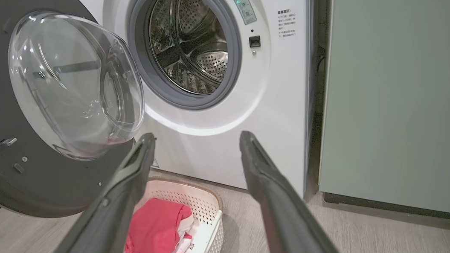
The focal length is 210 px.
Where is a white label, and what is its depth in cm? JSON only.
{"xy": [285, 14], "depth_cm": 37.0}
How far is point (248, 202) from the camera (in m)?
0.655
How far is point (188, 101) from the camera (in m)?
0.621
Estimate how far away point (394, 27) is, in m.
0.318
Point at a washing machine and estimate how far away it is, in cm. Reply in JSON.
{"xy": [189, 31], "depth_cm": 83.8}
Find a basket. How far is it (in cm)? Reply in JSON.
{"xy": [179, 192], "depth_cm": 60.8}
